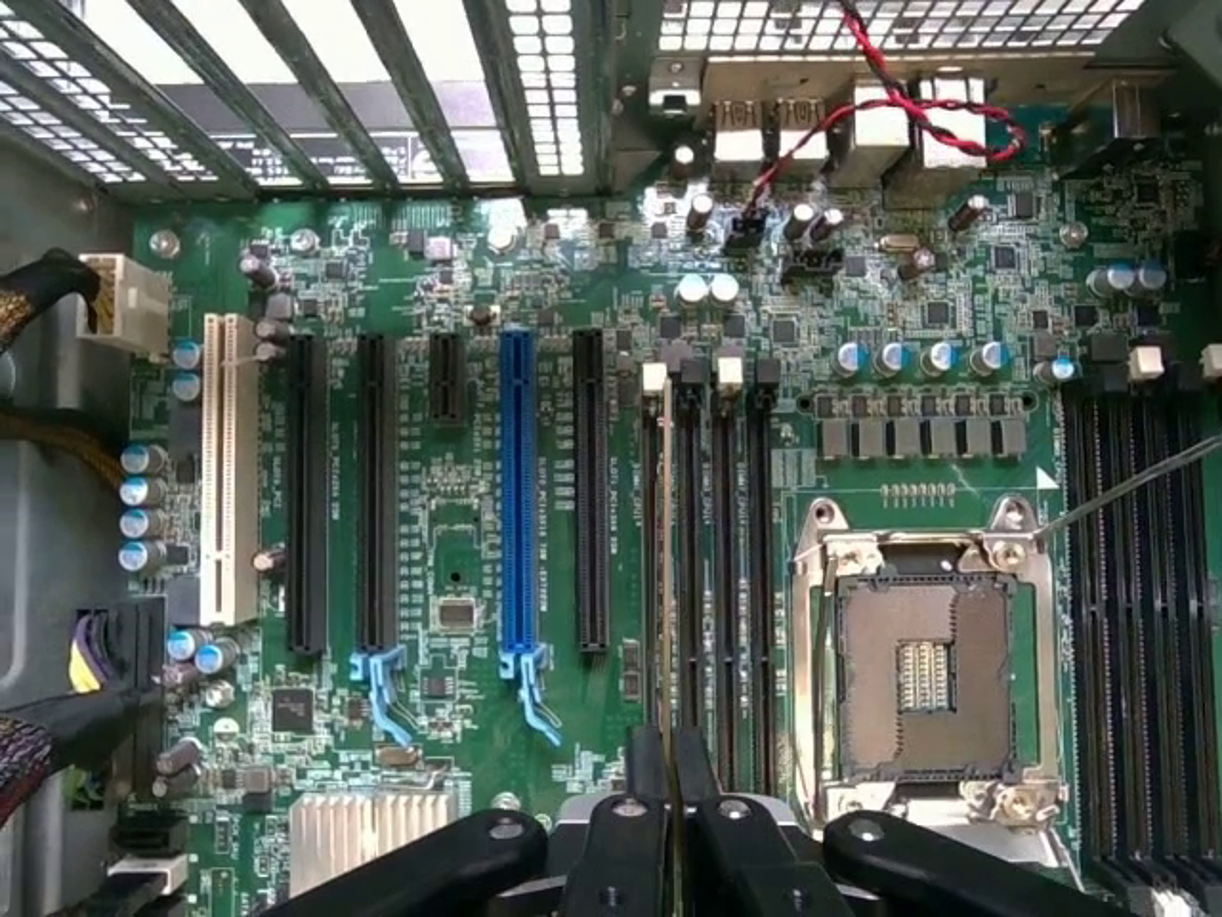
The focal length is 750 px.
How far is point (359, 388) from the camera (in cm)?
21.8
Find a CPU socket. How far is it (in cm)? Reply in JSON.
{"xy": [927, 661], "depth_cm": 21.7}
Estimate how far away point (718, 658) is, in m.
0.215
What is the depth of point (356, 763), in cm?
21.6
